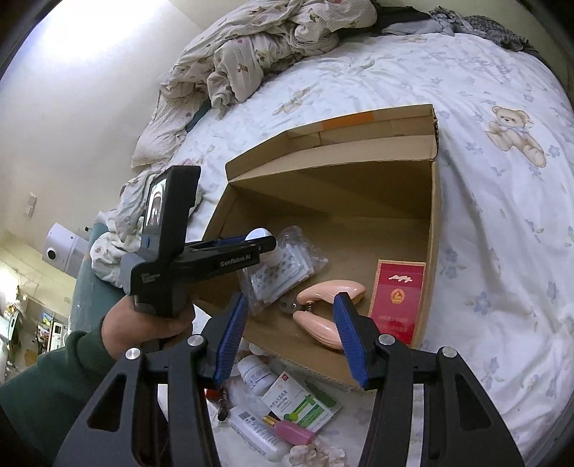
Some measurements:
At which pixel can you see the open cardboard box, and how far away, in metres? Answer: [436, 230], 0.138 m
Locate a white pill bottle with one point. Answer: [257, 374]
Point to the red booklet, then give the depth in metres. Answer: [398, 298], 0.193 m
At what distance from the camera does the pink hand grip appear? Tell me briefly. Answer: Roughly 0.239 m.
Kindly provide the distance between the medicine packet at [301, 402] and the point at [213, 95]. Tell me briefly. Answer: approx 1.165 m
